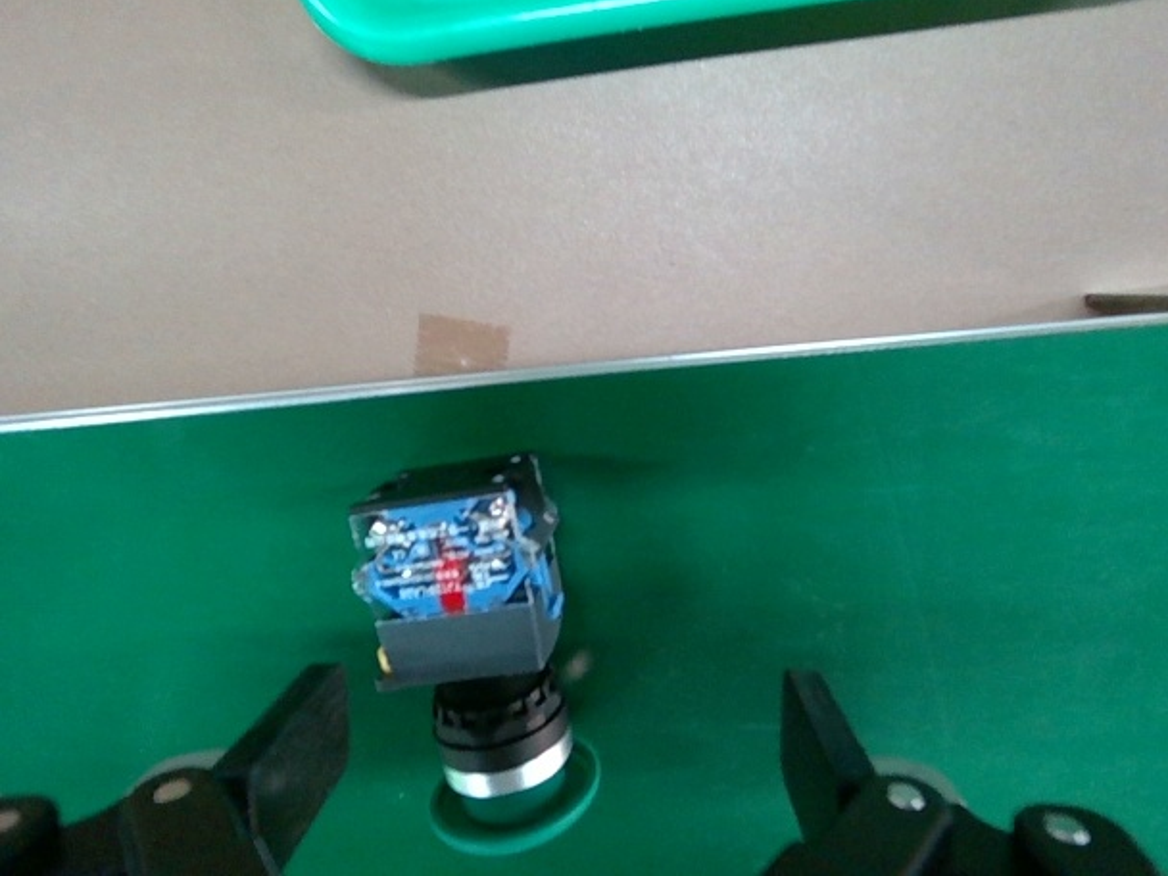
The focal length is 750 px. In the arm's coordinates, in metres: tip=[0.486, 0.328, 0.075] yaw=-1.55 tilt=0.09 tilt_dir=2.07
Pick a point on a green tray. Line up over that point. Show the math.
Green tray: at (390, 6)
Where the gripper would land: (571, 683)
Error right in the picture ≈ -0.057 m
Error up in the picture ≈ 0.166 m
Picture right, in the arm's axes = (cos(yaw), sin(yaw)) = (cos(-1.55), sin(-1.55)) = (0.021, -1.000)
Picture up, in the arm's axes = (-sin(yaw), cos(yaw)) = (1.000, 0.021)
Move = error right × picture right + error up × picture up = -0.057 × (0.021, -1.000) + 0.166 × (1.000, 0.021) = (0.165, 0.060) m
New position = tip + move = (0.486, 0.328) + (0.165, 0.060) = (0.651, 0.388) m
Length of the move = √(0.165² + 0.060²) = 0.176 m
Already lined up (within 0.02 m)? 0.176 ≥ 0.02, so no
